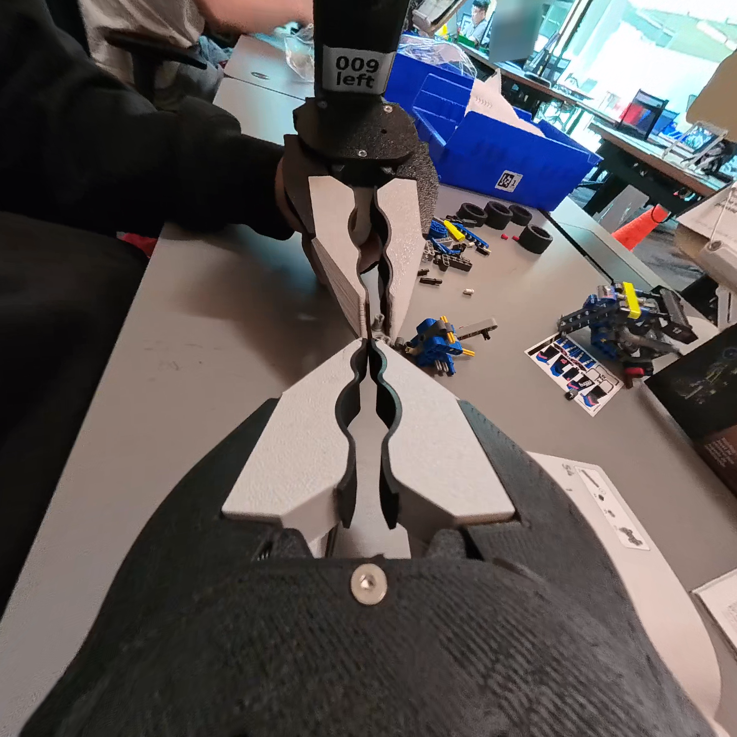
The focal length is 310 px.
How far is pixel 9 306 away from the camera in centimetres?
15.5

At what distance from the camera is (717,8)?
11.395 ft

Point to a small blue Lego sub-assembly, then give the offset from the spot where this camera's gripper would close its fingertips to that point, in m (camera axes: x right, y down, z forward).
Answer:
(434, 343), offset (0.047, -0.003, 0.067)

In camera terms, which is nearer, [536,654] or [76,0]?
[536,654]

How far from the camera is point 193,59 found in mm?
1021

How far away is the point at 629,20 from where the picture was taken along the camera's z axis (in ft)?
12.931

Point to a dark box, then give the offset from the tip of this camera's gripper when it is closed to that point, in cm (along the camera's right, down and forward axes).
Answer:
(709, 399), offset (29.9, 4.1, 11.8)

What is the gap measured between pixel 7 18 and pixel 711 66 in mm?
6309

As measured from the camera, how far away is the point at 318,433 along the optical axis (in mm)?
83

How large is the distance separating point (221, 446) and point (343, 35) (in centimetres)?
20.2

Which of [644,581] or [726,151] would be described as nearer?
[644,581]

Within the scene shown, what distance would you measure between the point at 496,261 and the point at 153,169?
373 mm

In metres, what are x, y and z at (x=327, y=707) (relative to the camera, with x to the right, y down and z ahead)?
(-0.005, 0.042, 0.038)

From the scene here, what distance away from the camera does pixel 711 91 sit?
1.362 m

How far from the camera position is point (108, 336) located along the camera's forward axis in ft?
0.621

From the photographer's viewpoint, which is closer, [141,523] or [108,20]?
[141,523]

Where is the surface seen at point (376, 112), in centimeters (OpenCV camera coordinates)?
(0.5, -15.8, 19.1)

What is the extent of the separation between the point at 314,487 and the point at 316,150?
186mm

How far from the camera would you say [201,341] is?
0.659 feet

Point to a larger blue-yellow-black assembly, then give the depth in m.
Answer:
(638, 319), 0.291 m
